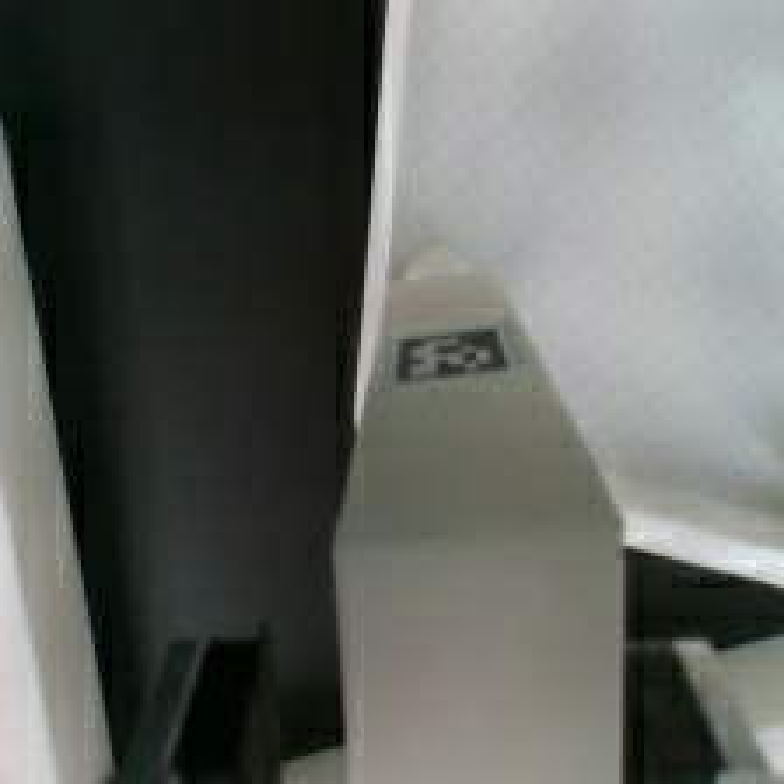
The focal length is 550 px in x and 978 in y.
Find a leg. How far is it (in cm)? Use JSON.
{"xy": [474, 561], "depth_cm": 6.0}
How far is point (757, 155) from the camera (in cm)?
18.9
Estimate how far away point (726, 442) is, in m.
0.202
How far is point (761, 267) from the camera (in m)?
0.194
